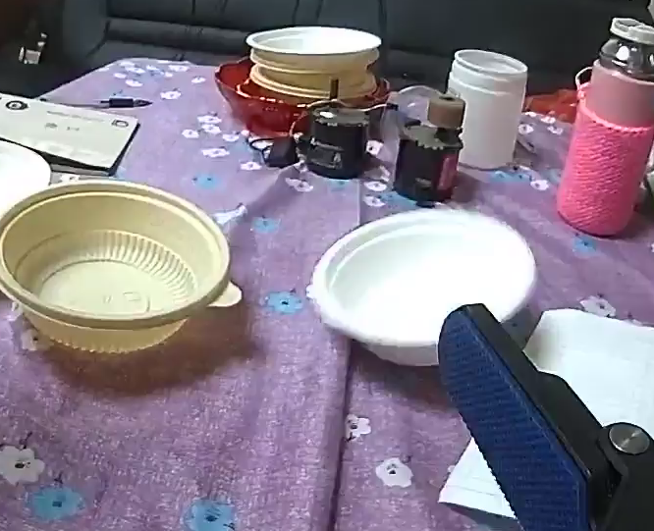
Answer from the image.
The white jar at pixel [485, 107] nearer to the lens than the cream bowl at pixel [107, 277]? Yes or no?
no

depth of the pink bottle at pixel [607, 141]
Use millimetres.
470

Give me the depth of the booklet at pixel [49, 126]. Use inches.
21.7

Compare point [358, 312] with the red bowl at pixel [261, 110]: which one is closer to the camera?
point [358, 312]

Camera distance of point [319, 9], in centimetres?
146.5

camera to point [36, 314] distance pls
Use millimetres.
291

